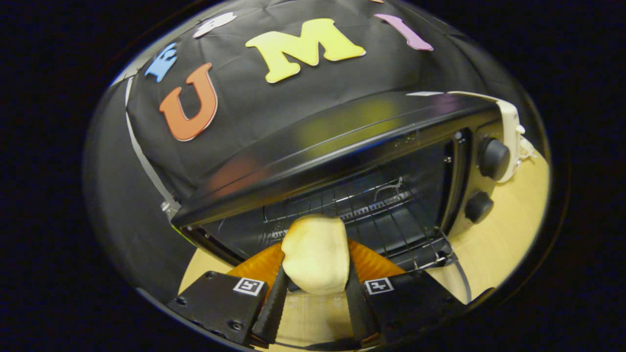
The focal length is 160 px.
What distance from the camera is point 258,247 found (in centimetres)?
20.4

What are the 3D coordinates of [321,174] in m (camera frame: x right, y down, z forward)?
(0.002, -0.004, 0.071)

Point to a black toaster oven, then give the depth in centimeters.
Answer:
(337, 142), 7.8 centimeters

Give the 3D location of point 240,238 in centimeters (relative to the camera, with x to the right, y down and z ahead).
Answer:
(-9.8, 8.3, 17.9)

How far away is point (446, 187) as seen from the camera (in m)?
0.102

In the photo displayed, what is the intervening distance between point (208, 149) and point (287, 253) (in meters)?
0.533

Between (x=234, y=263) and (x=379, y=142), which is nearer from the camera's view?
(x=379, y=142)

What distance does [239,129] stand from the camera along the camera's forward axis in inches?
16.98

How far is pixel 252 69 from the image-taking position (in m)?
0.346

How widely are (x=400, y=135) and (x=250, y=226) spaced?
221 mm

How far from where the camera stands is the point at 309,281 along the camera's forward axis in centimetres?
8.9

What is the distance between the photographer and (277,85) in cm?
37.5

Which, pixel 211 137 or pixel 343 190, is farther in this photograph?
pixel 211 137

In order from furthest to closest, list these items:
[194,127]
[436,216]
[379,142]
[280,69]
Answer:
[194,127]
[280,69]
[436,216]
[379,142]

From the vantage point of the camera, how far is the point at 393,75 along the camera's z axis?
34.0cm

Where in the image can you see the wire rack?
[371,210]

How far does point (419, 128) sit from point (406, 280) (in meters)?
0.088

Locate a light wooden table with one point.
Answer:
(509, 230)

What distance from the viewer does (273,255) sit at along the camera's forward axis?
0.112 meters

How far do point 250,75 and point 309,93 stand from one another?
21.0 centimetres
